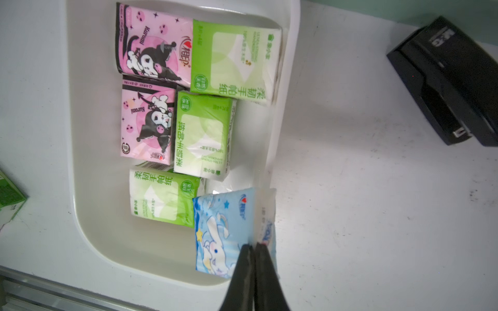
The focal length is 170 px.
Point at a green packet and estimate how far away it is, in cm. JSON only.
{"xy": [163, 191], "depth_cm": 16.6}
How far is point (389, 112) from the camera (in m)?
0.172
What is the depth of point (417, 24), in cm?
14.9
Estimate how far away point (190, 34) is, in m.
0.137
